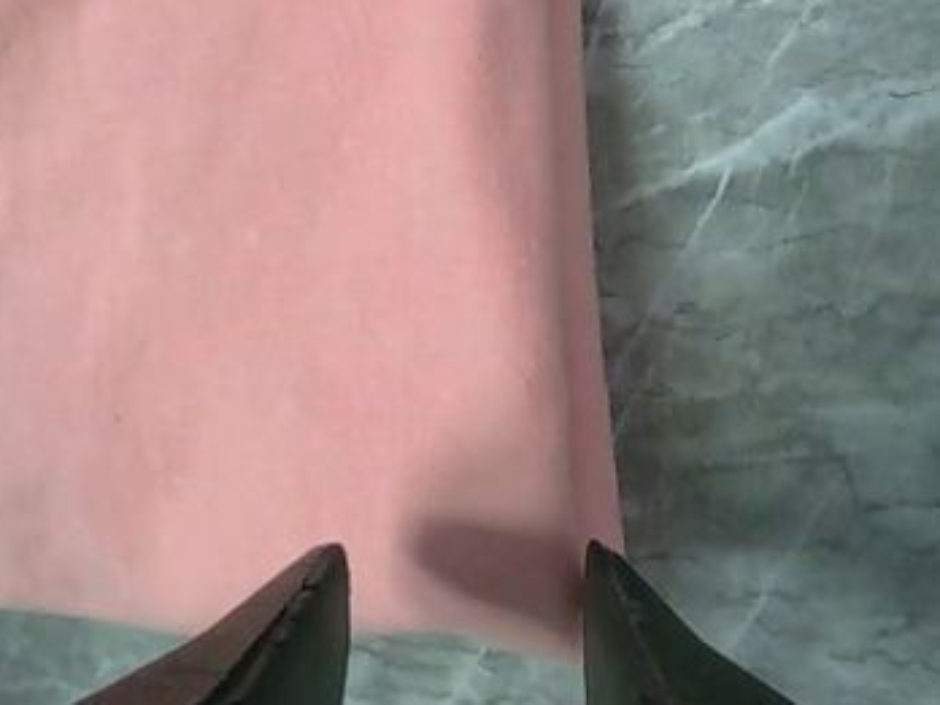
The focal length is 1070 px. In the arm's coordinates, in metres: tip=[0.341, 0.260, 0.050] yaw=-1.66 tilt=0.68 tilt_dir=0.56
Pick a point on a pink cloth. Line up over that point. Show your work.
Pink cloth: at (103, 220)
Spot straight below the gripper: (498, 543)
Offset right in the image ≈ -0.073 m
Offset up in the image ≈ 0.044 m
Image right, in the arm's axes = (cos(yaw), sin(yaw)) = (cos(-1.66), sin(-1.66)) = (-0.089, -0.996)
Image up, in the arm's axes = (-sin(yaw), cos(yaw)) = (0.996, -0.089)
Move = offset right × image right + offset up × image up = -0.073 × (-0.089, -0.996) + 0.044 × (0.996, -0.089) = (0.050, 0.069) m
Goal = tip + move = (0.341, 0.260) + (0.050, 0.069) = (0.391, 0.329) m
Distance to move = √(0.050² + 0.069²) = 0.085 m
Lined up already (within 0.02 m)? 0.085 ≥ 0.02, so no
